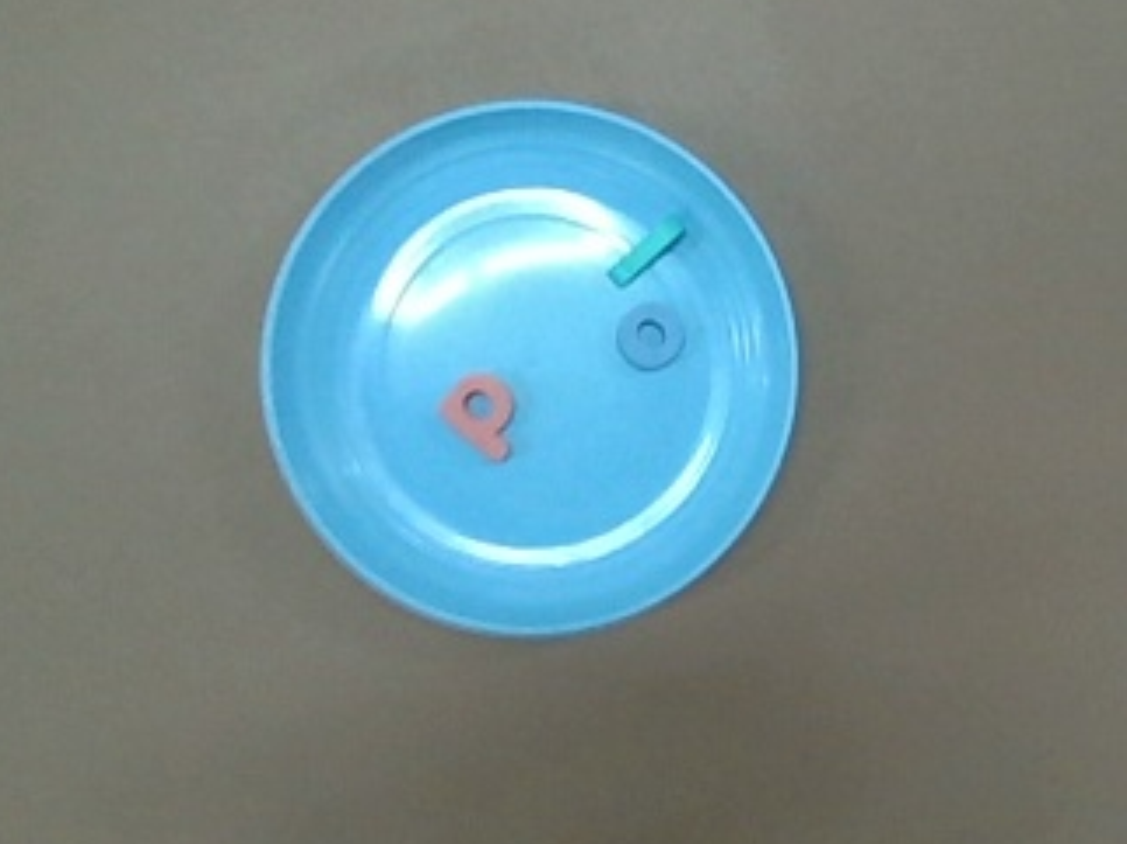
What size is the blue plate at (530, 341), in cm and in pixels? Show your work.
Real size ≈ 19.7 cm
Edge pixels: (264, 367), (796, 367)
Size in pixels = 796 - 264 = 532 px
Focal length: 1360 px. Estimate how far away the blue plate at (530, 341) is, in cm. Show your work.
Distance from the camera = focal length × real size / size in pixels = 1360 × 19.7 / 532 = 50.4 cm
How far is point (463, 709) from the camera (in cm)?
52.5
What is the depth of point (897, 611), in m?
0.534
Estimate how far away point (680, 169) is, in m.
0.507
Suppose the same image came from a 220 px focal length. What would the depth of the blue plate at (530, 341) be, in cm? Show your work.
Distance from the camera = focal length × real size / size in pixels = 220 × 19.7 / 532 = 8.1 cm
